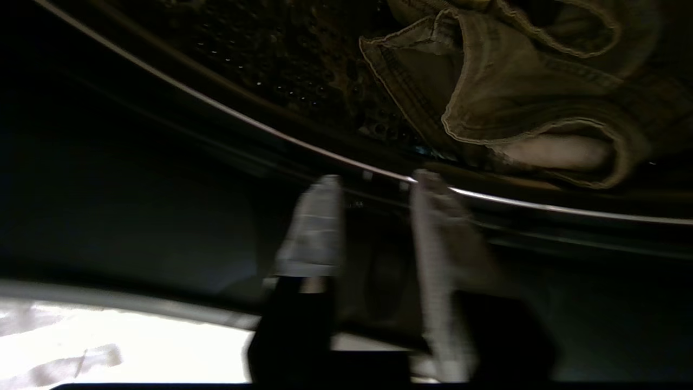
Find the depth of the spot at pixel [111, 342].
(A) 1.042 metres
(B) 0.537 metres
B
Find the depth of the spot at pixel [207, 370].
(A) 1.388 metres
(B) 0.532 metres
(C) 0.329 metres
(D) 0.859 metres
B
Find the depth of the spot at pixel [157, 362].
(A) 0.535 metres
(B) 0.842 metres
A
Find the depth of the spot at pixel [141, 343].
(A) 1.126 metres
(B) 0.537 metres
B
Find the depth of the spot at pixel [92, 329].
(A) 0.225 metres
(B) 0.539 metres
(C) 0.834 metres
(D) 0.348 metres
B
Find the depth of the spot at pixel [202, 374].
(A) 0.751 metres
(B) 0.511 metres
B
